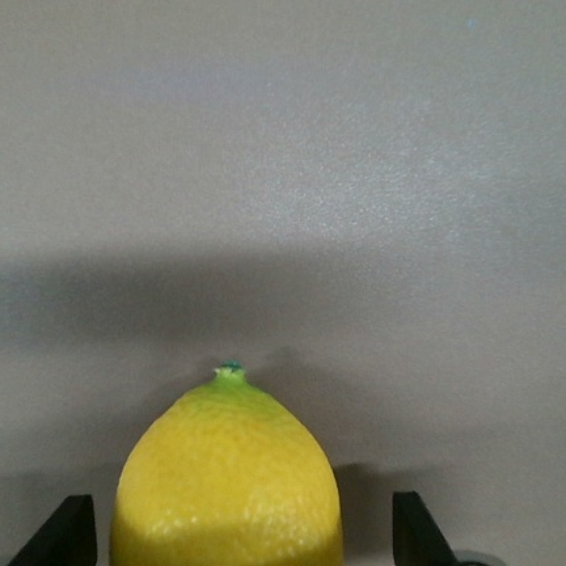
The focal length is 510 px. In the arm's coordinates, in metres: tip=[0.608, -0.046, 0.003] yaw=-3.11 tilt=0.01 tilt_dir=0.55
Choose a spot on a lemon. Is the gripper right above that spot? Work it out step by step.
Lemon: at (227, 537)
Going straight down, the gripper lands at: (245, 501)
Offset right in the image ≈ 0.000 m
Offset up in the image ≈ 0.017 m (as if seen from straight overhead; perspective puts the point's pixel below the landing spot)
Image right, in the arm's axes = (cos(yaw), sin(yaw)) = (cos(-3.11), sin(-3.11)) = (-1.000, -0.032)
Image up, in the arm's axes = (-sin(yaw), cos(yaw)) = (0.032, -1.000)
Move = offset right × image right + offset up × image up = 0.000 × (-1.000, -0.032) + 0.017 × (0.032, -1.000) = (0.001, -0.017) m
Target = tip + move = (0.608, -0.046) + (0.001, -0.017) = (0.609, -0.063) m
Distance to move = √(0.001² + (-0.017)²) = 0.017 m
Lined up (within 0.02 m)? 0.017 < 0.02, so yes
